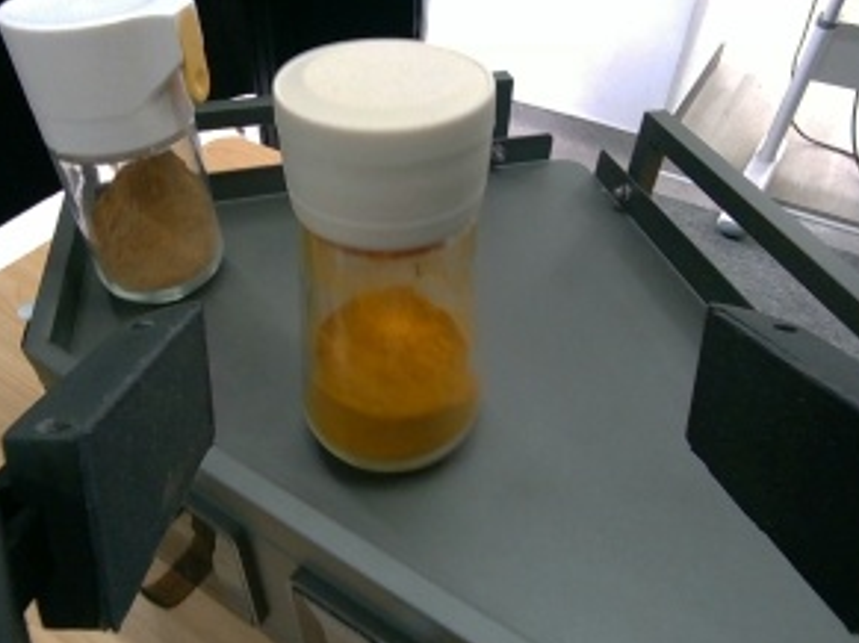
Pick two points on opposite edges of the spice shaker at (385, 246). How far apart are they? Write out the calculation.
Real size ≈ 13.7 cm
Opposite edges: (385, 39), (385, 470)
Size in pixels = 470 - 39 = 431 px
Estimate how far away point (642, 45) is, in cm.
173.6
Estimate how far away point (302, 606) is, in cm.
21.9
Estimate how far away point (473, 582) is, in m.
0.203
